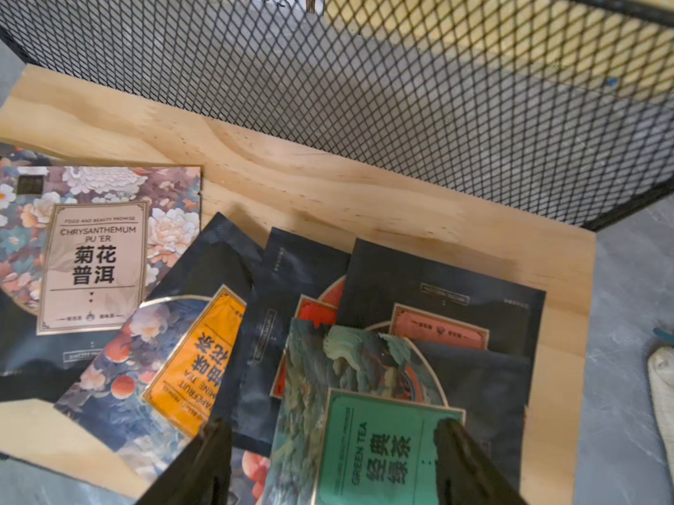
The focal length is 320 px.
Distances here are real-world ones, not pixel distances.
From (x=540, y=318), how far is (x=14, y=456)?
212 mm

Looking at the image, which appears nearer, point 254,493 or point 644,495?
point 254,493

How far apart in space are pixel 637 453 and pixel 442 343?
0.310m

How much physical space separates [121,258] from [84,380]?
0.045 meters

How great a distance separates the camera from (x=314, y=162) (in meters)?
0.152

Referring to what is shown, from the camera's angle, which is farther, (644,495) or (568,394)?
(644,495)

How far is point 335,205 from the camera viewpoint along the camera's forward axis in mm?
148

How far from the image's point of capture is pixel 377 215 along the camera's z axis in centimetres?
14.9

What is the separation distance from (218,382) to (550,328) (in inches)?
5.62

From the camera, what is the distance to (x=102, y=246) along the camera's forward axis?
0.132 m

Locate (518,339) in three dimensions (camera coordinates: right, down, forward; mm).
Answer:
(73, 33, 133)

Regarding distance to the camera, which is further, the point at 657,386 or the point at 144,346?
the point at 657,386

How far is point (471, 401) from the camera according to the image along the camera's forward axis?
0.402 ft

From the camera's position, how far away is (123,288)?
0.130m

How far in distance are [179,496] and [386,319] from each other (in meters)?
0.087

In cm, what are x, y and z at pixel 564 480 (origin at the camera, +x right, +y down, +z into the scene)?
(9.0, 8.4, 13.1)

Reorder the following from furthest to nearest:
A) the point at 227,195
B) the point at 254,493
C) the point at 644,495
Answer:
the point at 644,495, the point at 227,195, the point at 254,493

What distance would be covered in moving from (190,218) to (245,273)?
0.035 metres

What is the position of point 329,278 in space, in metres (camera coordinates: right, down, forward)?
(-0.003, 0.010, 0.136)

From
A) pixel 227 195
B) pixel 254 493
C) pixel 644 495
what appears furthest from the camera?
pixel 644 495

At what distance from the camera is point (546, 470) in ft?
0.430

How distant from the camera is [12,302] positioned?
123mm

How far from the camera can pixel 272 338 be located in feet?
0.426
